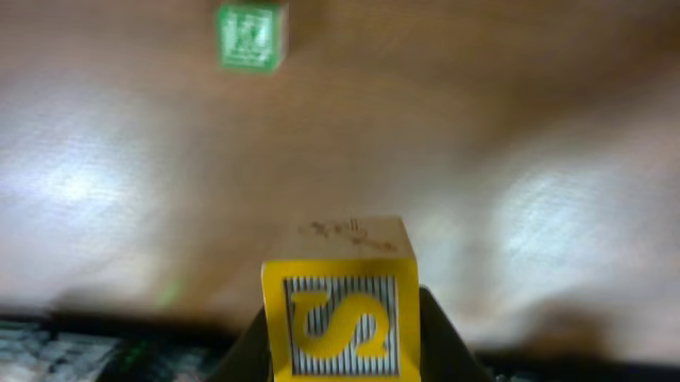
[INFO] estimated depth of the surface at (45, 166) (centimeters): 25
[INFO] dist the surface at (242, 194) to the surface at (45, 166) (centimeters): 14
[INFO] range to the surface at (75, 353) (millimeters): 323
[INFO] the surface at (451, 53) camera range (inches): 8
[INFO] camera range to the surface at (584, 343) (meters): 0.35
